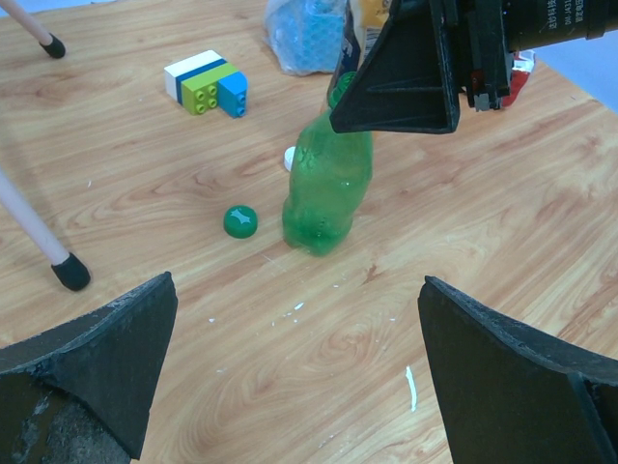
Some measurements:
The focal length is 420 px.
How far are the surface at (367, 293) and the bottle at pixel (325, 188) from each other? 0.110 metres.
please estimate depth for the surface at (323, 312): 0.341 metres.
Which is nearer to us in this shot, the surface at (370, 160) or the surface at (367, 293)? The surface at (370, 160).
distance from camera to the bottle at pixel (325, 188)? 0.296 metres.
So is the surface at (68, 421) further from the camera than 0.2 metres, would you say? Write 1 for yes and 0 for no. 0
